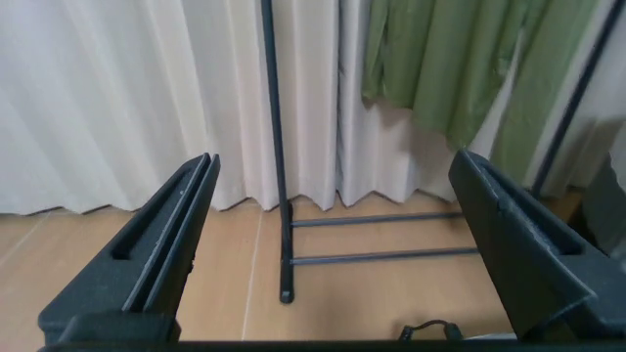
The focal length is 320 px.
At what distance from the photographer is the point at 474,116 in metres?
0.724

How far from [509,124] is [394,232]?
0.538 meters

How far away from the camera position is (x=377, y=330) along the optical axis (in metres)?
0.820

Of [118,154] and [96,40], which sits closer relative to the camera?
[96,40]

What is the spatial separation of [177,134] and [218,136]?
138 millimetres

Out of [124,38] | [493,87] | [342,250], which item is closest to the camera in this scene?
[493,87]

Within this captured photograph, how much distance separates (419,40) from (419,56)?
37mm

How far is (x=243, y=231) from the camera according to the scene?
1117 mm

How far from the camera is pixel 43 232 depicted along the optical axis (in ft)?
3.716

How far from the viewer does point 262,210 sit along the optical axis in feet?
3.905

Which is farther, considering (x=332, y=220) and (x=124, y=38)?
(x=332, y=220)

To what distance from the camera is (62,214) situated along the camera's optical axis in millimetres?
1202

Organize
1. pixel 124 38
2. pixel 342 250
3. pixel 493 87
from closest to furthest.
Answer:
1. pixel 493 87
2. pixel 124 38
3. pixel 342 250

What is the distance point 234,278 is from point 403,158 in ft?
2.161

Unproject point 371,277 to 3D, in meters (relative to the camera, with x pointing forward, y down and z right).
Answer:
(0.951, 0.304, 0.191)

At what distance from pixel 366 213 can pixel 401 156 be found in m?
0.241

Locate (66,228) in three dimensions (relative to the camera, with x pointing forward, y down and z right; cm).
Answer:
(114.6, 19.1, -86.9)

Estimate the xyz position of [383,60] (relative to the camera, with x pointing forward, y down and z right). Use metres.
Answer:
(0.870, -0.316, 0.209)

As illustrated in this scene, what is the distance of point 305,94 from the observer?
97.2cm

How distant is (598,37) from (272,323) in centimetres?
106.6

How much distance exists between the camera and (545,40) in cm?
55.4

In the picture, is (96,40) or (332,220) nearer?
(96,40)

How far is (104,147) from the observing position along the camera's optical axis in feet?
3.339
